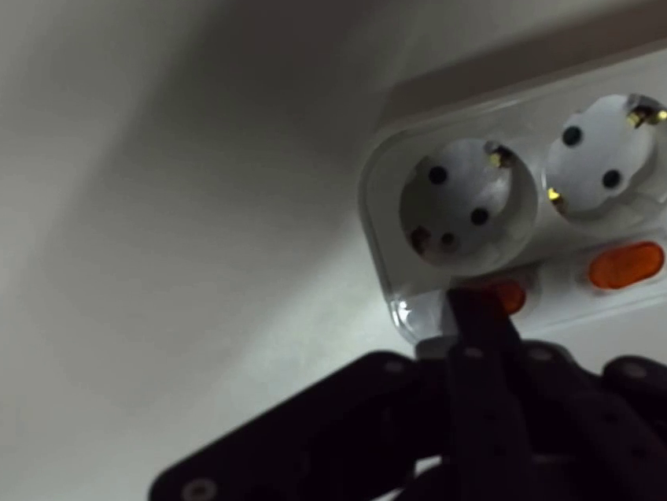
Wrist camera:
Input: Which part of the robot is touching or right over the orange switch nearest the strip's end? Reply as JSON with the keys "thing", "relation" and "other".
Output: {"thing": "black gripper tip", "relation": "on or right over", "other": "end orange switch"}
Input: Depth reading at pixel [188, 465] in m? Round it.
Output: 0.09
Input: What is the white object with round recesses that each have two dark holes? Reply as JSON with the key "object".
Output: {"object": "power strip"}
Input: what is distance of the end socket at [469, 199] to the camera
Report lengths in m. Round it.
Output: 0.18
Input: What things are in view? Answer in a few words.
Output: A white power strip with sockets and orange switches, a black gripper, and a pale surface.
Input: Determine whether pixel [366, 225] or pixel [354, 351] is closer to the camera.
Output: pixel [366, 225]
